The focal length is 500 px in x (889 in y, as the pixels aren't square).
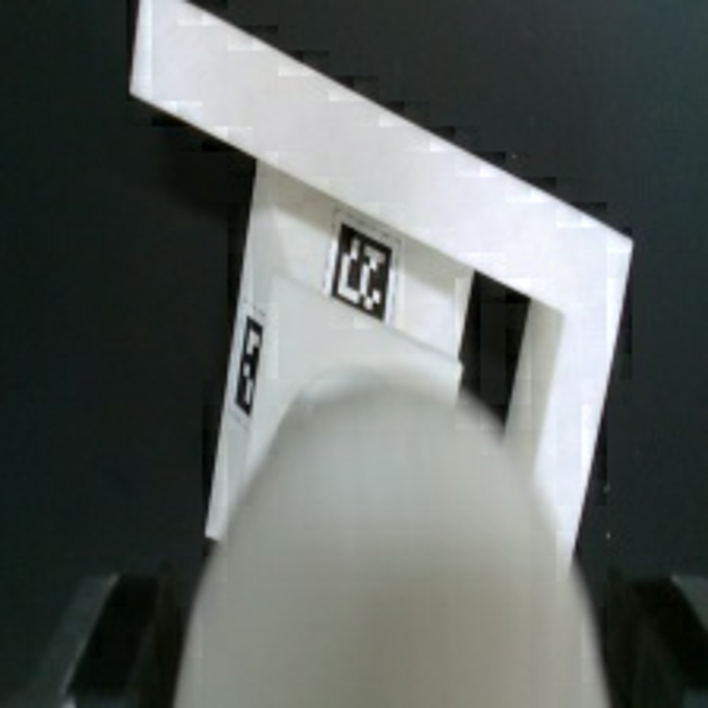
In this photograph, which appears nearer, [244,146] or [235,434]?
[244,146]

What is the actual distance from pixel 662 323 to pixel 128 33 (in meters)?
0.221

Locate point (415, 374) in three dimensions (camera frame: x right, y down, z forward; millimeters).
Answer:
(16, 4, 139)

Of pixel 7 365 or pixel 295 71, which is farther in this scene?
pixel 7 365

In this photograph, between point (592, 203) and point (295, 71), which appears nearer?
point (295, 71)

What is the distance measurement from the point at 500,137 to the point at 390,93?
45mm

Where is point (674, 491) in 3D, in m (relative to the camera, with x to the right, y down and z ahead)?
(0.136, 0.035, 0.216)

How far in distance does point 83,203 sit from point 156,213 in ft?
0.089

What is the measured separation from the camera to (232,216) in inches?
7.66

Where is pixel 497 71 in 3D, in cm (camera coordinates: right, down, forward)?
(5.4, -6.1, 19.4)

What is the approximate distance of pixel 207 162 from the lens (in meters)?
0.192

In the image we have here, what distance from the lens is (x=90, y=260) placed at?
194mm

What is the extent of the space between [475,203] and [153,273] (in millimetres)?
123

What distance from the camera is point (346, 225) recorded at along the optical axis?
185mm

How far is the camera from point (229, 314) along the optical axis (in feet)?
0.650

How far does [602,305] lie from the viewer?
175 mm

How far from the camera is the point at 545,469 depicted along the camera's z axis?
0.587 ft

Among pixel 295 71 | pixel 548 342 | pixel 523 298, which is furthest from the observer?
pixel 523 298

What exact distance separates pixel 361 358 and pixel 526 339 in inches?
3.61

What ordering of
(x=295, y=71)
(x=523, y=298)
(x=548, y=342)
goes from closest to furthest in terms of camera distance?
(x=295, y=71) → (x=548, y=342) → (x=523, y=298)

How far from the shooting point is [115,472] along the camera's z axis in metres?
0.202

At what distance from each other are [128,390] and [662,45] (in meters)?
0.224

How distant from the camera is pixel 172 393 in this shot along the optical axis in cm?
20.0
